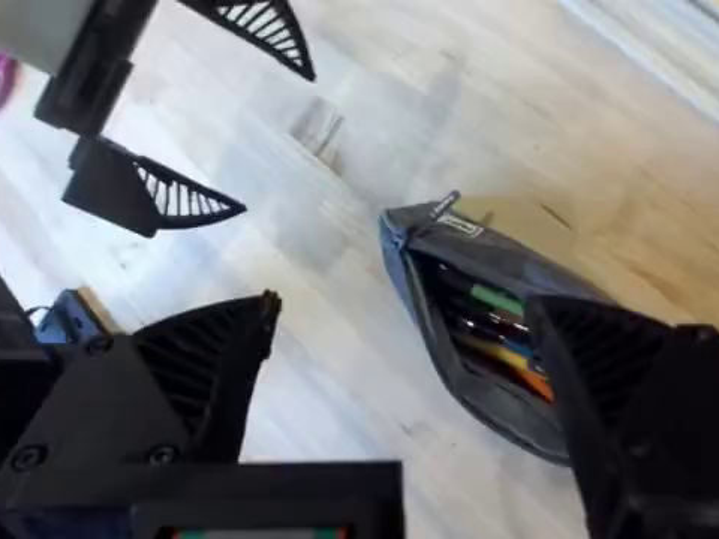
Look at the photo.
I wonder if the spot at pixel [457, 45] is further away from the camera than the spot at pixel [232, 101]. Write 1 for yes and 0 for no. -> 0
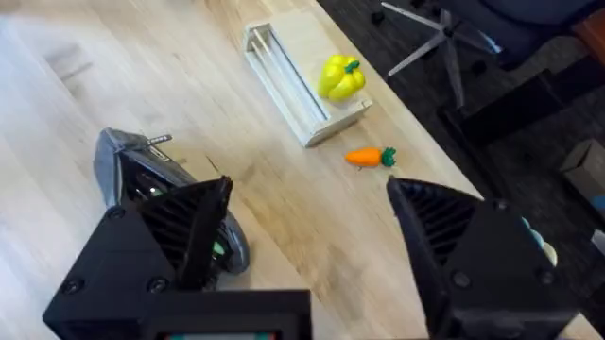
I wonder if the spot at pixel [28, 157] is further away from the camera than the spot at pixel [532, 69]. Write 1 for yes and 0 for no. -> 0
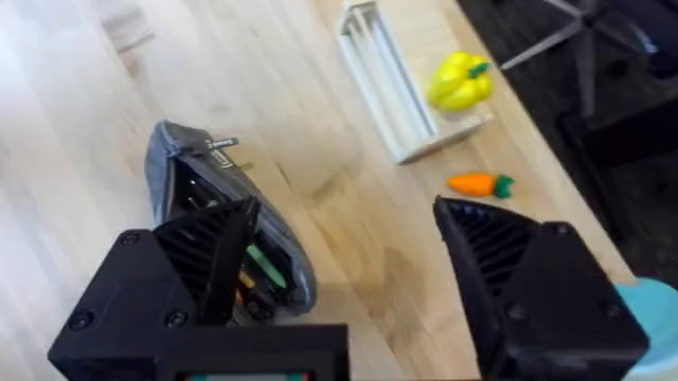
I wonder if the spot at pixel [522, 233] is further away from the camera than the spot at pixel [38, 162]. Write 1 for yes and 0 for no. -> 0
